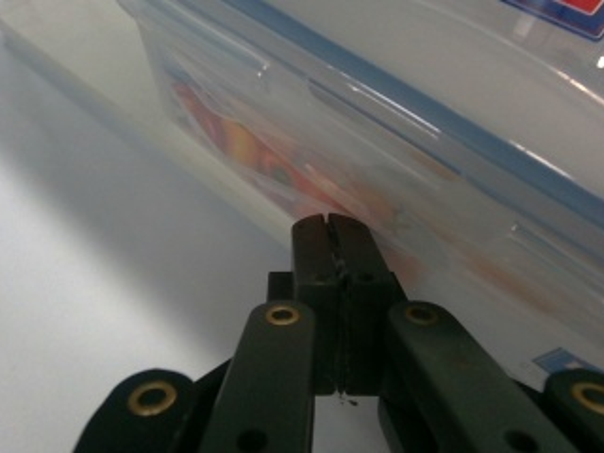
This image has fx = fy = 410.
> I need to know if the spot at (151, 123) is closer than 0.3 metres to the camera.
yes
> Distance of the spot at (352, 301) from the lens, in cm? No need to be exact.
8 centimetres
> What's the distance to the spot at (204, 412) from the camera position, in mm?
58 millimetres
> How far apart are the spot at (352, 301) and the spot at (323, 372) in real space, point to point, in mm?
15 millimetres
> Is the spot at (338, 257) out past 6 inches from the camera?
no
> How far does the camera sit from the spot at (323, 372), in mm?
78 millimetres
